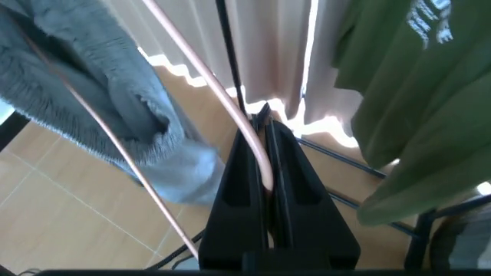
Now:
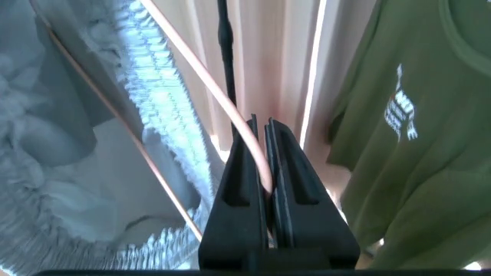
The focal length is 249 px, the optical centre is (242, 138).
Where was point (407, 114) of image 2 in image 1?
[439, 12]
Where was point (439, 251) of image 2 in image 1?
[467, 166]
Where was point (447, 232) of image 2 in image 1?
[480, 146]
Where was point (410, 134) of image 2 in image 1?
[441, 37]
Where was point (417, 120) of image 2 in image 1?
[453, 18]
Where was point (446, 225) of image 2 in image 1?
[480, 137]
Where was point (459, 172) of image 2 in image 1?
out of view
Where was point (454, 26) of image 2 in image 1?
out of view
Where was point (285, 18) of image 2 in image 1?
out of view
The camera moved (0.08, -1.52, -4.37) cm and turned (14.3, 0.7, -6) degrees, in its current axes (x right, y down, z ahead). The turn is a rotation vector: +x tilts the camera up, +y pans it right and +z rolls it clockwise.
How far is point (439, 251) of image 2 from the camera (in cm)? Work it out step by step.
Same point in image 1: (467, 166)
Lens distortion: small
Without the rotation = (467, 166) rotated by (-14.3, -0.7, 6) degrees = (470, 257)
Parallax in x = 470 - 439 = 31 px
Pixels from centre = 470 - 242 = 228 px
Depth = (focal length * move right - pixels from centre * move ahead) / parallax = (249 * 0.08 - 228 * (-4.37)) / 31 = (19.92 - (-996.36)) / 31 = 1016.28 / 31 = 32.8 cm
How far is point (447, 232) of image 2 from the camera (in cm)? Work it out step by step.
Same point in image 1: (480, 146)
Lens distortion: too large to triangulate
Depth by eye: about 30.9 cm
